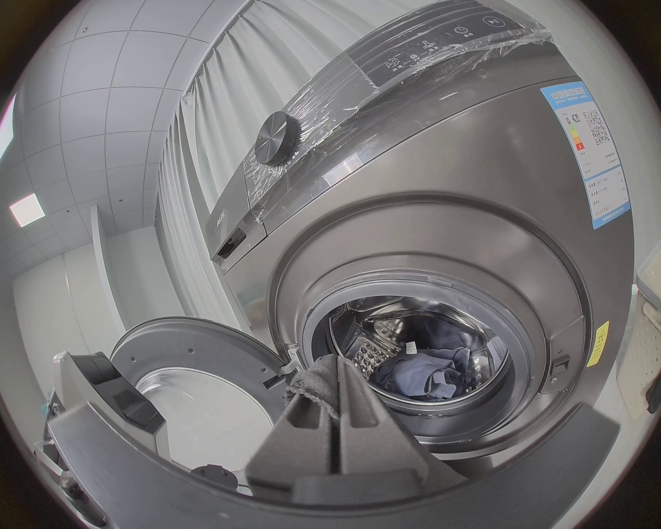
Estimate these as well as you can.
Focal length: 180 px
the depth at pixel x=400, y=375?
I'd estimate 37.6 cm.
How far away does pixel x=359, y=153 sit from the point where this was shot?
Close to 13.3 cm.
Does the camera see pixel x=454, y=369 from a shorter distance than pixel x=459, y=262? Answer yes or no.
no
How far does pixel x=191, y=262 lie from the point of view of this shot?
Pixel x=191, y=262 sits about 131.8 cm away.
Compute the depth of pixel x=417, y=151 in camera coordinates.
It's about 11.2 cm away.
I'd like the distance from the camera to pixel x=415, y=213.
13.5 cm or so.
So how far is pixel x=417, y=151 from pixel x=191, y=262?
Somewhere around 175.8 cm.
